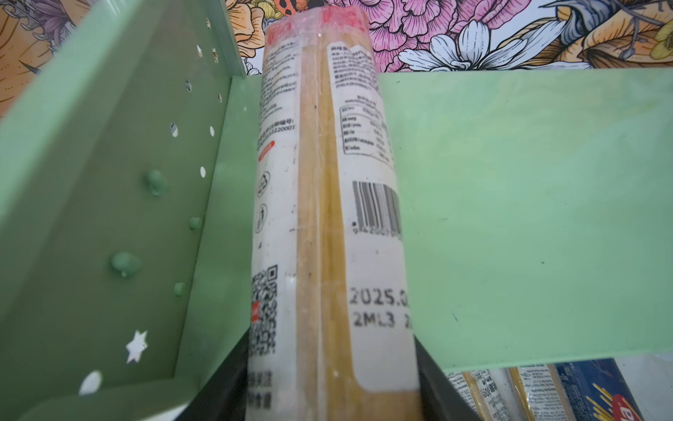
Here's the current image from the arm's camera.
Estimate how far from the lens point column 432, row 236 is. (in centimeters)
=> 13.3 centimeters.
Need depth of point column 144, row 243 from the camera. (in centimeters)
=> 8.4 centimeters.
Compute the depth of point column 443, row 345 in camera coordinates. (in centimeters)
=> 11.0 centimeters.
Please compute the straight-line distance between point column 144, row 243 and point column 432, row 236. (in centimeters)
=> 13.1 centimeters.
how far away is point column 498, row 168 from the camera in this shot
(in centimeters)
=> 15.7 centimeters.
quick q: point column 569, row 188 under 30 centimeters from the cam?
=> Yes.
